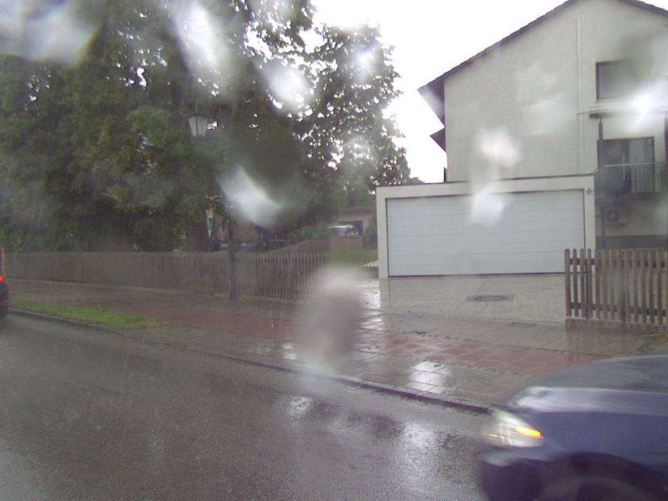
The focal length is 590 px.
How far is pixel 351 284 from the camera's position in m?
16.3

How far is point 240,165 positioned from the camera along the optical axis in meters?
19.3

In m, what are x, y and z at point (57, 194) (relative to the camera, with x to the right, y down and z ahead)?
(-9.09, -1.81, 20.77)

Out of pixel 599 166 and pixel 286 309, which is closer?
pixel 286 309

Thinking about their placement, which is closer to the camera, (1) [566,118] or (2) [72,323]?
(2) [72,323]

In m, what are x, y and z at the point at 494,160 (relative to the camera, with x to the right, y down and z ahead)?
(6.07, -3.26, 21.77)

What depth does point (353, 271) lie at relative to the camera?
715 inches

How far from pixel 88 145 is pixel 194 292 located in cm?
619

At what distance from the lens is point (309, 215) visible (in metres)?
39.7

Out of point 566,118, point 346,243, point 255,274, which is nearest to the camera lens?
point 255,274

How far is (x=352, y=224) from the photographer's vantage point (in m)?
52.7

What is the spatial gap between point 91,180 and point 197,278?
6.98m

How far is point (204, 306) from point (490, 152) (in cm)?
1228

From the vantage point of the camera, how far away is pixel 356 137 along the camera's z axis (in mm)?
21316

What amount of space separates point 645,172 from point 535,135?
4.10m

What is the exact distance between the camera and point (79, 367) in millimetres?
21581

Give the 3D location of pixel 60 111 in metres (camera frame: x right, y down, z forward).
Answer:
(-10.02, -5.00, 23.16)

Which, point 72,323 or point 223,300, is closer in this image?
point 72,323

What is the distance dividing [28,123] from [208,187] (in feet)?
22.8

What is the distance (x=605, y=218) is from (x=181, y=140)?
13.8 meters

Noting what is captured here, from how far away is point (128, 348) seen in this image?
9.37 meters

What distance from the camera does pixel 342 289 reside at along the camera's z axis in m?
15.4

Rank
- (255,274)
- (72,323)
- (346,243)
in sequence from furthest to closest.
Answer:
(346,243) → (255,274) → (72,323)
